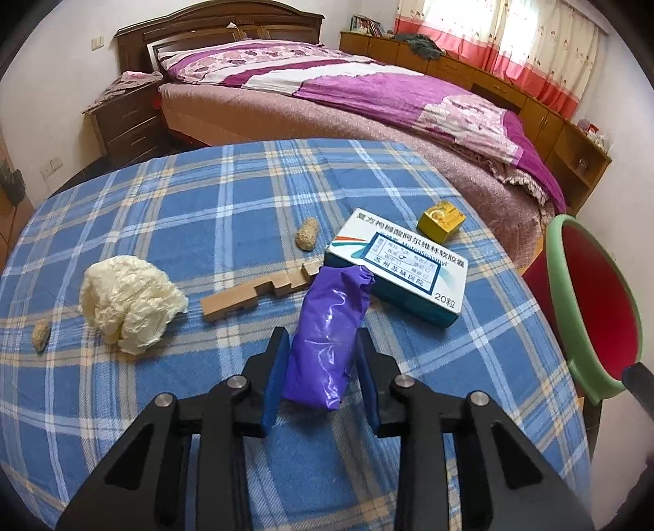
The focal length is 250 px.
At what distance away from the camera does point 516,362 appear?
0.431 feet

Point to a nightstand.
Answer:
(126, 114)

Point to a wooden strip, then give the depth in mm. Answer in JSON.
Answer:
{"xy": [252, 291], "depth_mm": 135}

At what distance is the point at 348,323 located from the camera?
0.378ft

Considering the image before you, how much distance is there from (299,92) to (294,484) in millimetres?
925

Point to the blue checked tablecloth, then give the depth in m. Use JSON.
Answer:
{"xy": [162, 228], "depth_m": 0.168}

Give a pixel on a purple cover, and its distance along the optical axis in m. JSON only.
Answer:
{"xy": [368, 93], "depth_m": 0.620}

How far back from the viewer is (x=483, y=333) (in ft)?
0.47

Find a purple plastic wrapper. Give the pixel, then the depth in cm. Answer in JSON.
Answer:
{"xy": [328, 331], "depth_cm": 11.2}

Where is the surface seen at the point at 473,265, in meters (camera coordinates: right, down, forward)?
(0.122, -0.004, 0.181)

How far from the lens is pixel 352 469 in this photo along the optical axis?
0.09 metres

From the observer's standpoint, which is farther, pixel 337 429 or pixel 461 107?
pixel 461 107

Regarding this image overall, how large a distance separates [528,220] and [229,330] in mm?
665

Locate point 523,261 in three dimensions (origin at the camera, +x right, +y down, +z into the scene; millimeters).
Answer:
(523, -23, 507)

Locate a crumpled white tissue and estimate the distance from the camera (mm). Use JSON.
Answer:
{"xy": [126, 298], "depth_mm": 95}

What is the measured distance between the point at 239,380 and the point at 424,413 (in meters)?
0.06

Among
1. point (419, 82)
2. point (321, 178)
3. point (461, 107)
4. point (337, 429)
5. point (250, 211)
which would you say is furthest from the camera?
point (419, 82)

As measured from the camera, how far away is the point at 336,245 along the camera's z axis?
0.15 m

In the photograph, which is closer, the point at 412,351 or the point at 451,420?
the point at 451,420

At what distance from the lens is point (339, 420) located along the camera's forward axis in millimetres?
108

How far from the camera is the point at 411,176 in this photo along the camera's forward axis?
252 mm

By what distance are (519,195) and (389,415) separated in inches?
25.72

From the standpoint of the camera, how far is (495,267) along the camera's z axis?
0.18 meters
